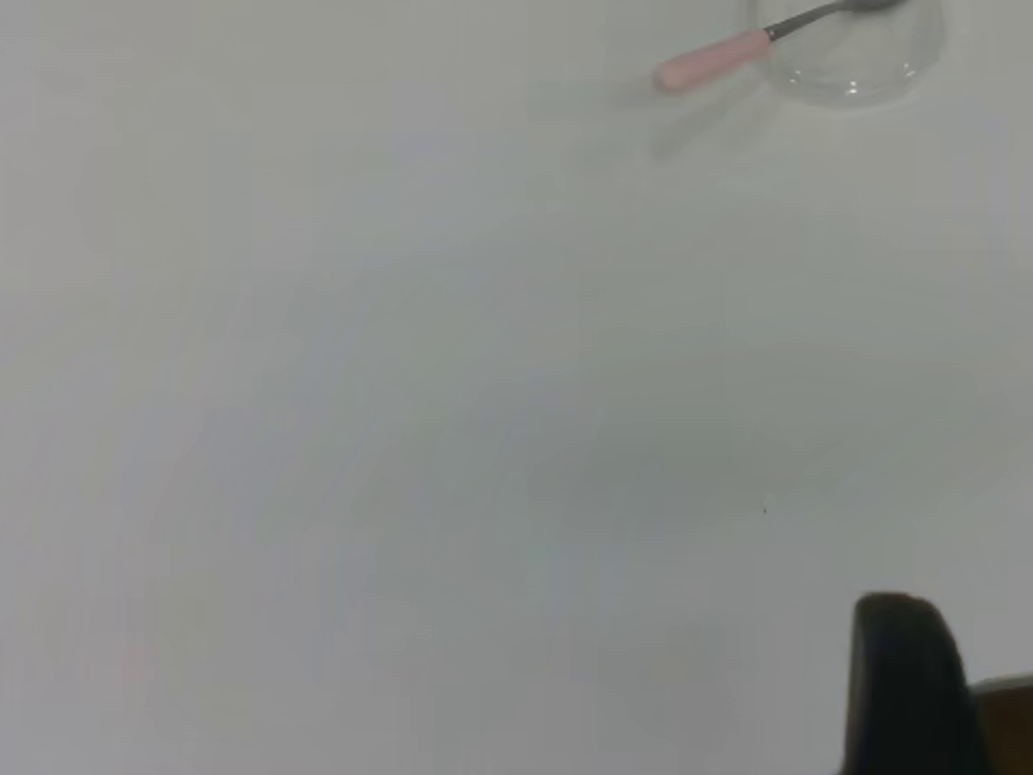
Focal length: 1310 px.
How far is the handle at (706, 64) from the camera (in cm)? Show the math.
Physical size ~ 5.3 cm
Edges: (655, 82), (769, 43)
Apparent size = sqrt((769 - 655)**2 + (82 - 43)**2) = 120 px
Depth = focal length * physical size / apparent size = 1310 * 5.3 / 120 = 57.9 cm
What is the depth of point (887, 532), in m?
0.488
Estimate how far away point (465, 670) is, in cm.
47.3
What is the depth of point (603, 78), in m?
0.582
